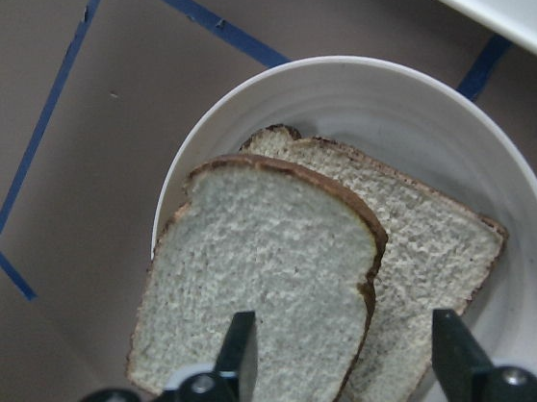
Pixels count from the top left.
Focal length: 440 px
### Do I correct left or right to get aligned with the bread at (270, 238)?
left

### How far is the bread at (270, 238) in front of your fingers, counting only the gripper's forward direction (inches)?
1.1 inches

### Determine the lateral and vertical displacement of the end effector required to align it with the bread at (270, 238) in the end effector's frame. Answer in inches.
1.1 inches to the left; 1.1 inches up

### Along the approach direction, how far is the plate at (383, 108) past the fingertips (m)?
0.051 meters

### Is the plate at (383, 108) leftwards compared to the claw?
no

